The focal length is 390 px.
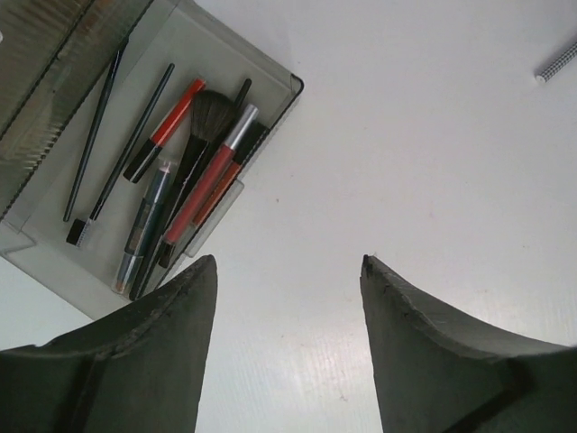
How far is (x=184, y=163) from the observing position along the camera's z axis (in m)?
0.320

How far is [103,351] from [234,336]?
0.987ft

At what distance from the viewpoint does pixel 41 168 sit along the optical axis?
334mm

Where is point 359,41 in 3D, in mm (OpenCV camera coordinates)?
(59, -146, 322)

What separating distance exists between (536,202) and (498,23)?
15.6cm

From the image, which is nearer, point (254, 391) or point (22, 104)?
point (22, 104)

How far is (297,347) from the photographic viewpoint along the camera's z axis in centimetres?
35.0

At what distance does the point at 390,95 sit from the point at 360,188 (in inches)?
3.24

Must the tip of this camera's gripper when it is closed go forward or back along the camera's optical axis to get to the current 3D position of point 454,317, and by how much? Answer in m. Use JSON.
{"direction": "back", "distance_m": 0.063}

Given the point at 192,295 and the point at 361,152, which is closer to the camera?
the point at 192,295

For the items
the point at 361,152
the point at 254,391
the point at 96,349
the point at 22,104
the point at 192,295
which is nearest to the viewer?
the point at 96,349

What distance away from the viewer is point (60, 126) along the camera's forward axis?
0.276 metres

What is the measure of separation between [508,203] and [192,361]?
31.8cm

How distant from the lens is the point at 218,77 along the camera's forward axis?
326 millimetres

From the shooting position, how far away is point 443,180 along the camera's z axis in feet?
1.093

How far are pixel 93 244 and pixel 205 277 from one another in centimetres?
26.1

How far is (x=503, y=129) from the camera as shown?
328mm

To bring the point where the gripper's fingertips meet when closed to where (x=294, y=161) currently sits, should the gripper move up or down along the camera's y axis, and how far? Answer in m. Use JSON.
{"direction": "up", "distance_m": 0.066}

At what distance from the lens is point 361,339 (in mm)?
349

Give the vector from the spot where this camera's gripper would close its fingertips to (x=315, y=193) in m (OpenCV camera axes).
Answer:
(0.023, -0.038, 0.186)

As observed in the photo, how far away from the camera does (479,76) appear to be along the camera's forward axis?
0.324 metres

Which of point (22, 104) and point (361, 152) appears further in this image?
point (361, 152)

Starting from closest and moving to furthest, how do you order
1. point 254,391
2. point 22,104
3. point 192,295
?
1. point 192,295
2. point 22,104
3. point 254,391

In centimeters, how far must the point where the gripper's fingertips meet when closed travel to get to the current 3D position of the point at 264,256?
19.4

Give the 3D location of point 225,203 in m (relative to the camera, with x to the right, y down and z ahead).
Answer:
(-0.054, -0.011, 0.338)

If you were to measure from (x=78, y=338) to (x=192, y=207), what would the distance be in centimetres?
25.0

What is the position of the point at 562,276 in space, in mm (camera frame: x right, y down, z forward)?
(244, 53, 340)
